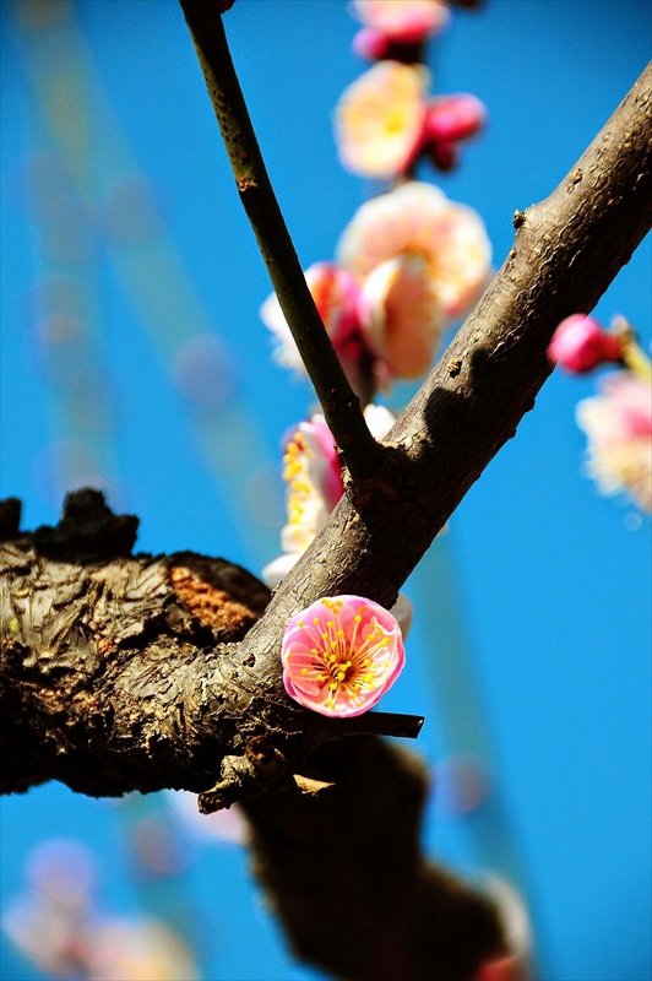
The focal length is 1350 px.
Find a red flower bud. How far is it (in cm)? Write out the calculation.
Pixel: (582, 345)
Endpoints: (550, 343), (620, 346)
Size in the image = sqrt((620 - 550)**2 + (346 - 343)**2) = 70 px
Actual size ~ 1.3 cm
Depth = focal length * actual size / size in the image = 1350 * 1.3 / 70 = 25.1 cm
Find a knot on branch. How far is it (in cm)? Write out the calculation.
Pixel: (87, 530)
Endpoints: (34, 535), (137, 525)
Size in the image = sqrt((137 - 34)**2 + (535 - 525)**2) = 103 px
Actual size ~ 2.1 cm
Depth = focal length * actual size / size in the image = 1350 * 2.1 / 103 = 27.5 cm
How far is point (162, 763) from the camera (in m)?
0.237
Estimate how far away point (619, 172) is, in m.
0.223
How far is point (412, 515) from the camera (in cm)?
22.8
